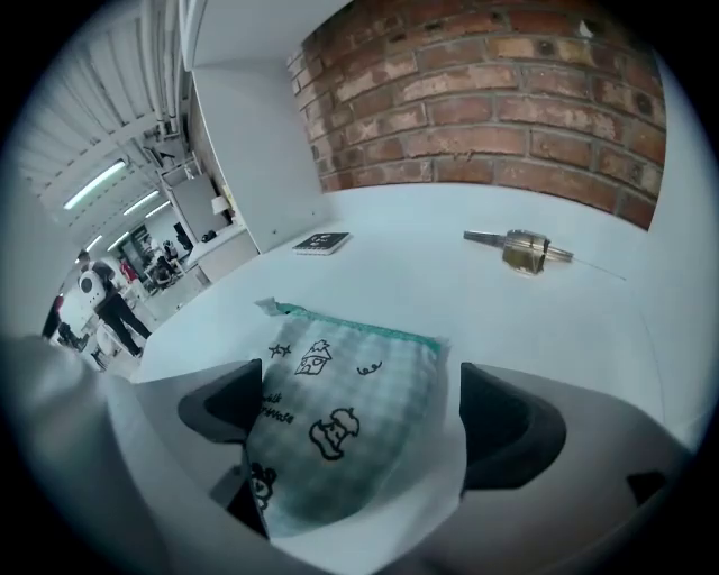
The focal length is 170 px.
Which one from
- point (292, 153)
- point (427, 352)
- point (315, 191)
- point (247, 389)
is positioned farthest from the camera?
point (315, 191)

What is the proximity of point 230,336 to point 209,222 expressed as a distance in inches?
96.34

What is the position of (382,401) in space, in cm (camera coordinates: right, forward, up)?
(1.3, 8.2, -6.6)

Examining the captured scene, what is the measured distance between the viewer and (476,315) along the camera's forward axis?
13.6 cm

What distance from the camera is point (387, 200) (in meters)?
0.329

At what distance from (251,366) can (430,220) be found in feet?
1.066

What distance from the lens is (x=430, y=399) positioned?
9.4 cm

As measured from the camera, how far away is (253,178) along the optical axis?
0.315 m

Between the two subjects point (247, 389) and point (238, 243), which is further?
point (238, 243)

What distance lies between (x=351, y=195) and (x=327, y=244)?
16.6cm

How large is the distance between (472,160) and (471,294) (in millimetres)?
271

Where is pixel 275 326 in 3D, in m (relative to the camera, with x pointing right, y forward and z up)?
(-0.096, 0.180, -0.050)

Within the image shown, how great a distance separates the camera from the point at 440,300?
161mm

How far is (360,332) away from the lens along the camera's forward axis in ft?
0.418

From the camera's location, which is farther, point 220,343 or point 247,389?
point 220,343

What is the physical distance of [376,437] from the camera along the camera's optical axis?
2.25 inches

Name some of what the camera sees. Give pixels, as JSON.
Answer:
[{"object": "pouch", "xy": [338, 450]}]

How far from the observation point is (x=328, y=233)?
363mm
